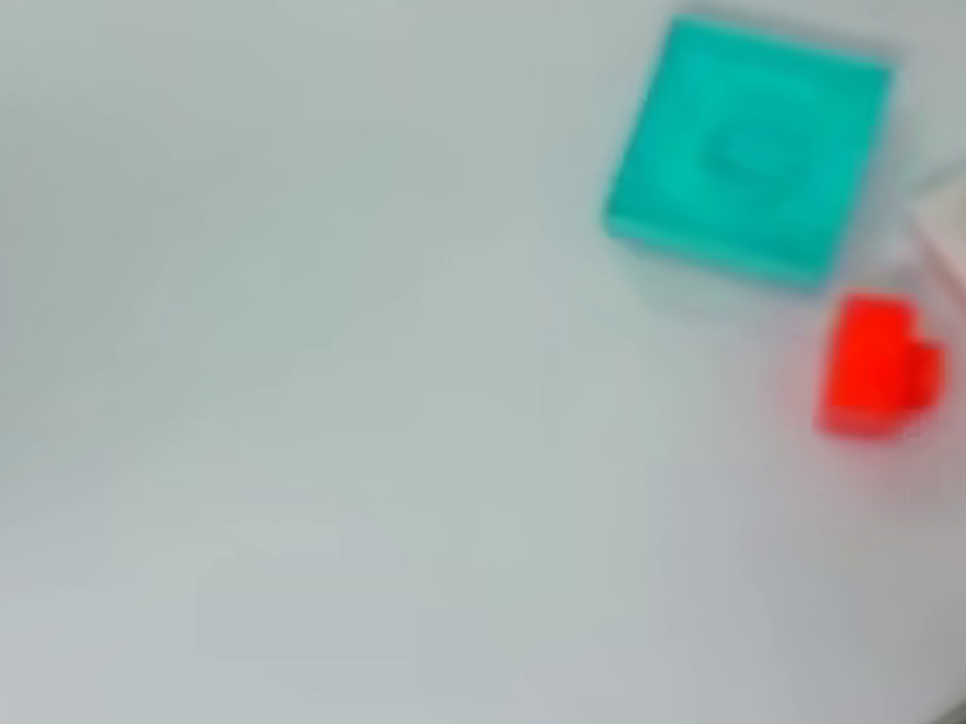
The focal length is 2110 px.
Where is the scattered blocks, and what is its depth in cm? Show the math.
Position in the image: (754, 141)
Edge pixels: (712, 268), (782, 37)
Span in the image = √((782 - 712)² + (268 - 37)²) = 241 px
Actual span ≈ 3.5 cm
Distance from the camera = focal length · actual span / span in the image = 2110 · 3.5 / 241 = 30.6 cm
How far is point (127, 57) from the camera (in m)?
0.330
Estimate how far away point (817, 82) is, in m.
0.299
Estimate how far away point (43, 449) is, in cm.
31.6
